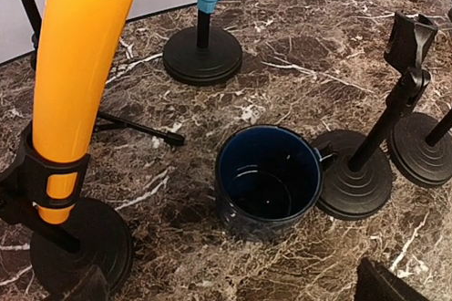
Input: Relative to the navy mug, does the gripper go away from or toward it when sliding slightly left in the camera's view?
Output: away from
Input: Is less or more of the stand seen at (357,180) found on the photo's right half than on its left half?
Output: more
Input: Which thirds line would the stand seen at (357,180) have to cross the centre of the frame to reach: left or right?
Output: left
